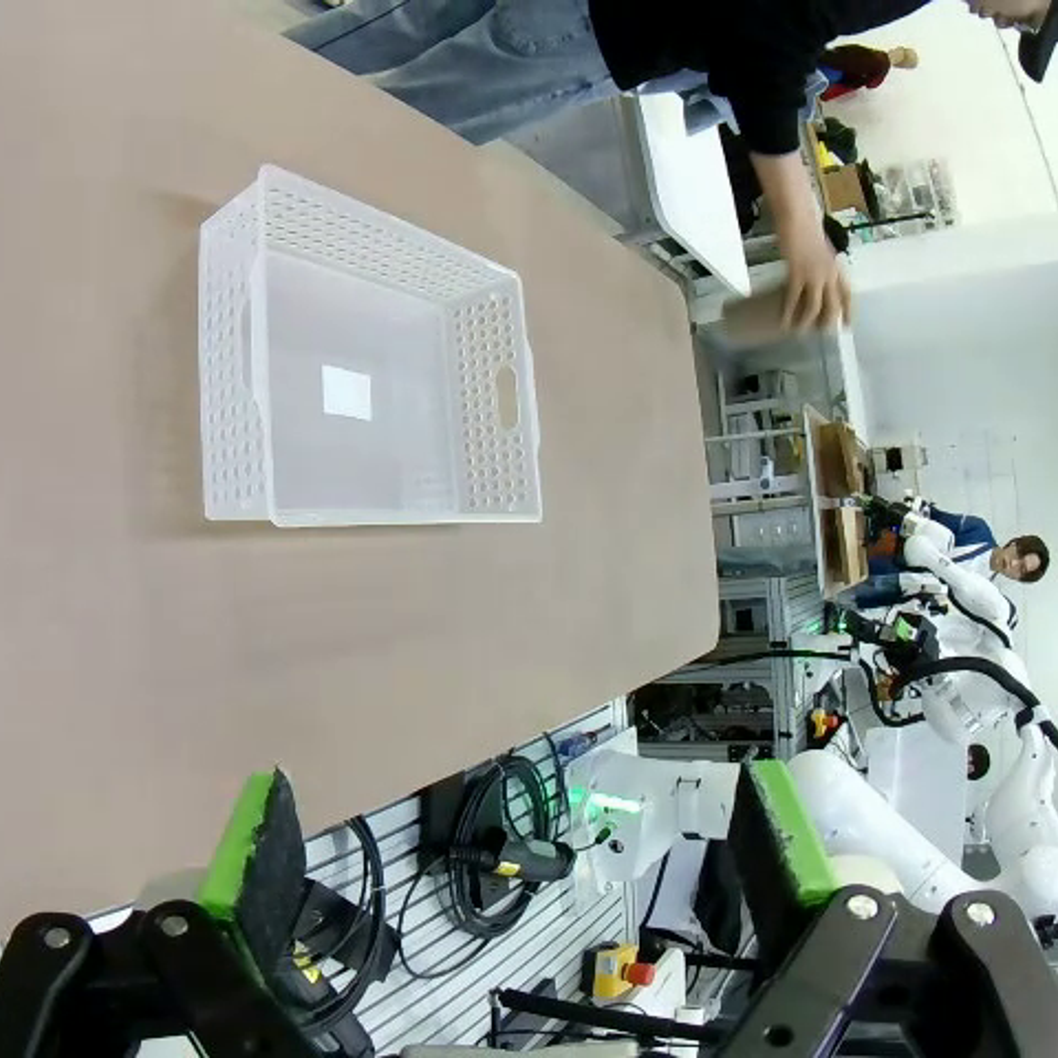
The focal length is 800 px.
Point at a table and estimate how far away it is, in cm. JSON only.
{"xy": [36, 576], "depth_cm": 36.4}
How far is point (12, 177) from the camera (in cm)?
35.1
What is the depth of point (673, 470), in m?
1.100
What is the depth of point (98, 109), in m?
0.395
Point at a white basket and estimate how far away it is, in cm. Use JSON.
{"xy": [364, 353], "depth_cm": 58.9}
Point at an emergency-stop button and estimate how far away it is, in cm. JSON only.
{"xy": [622, 962], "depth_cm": 108.9}
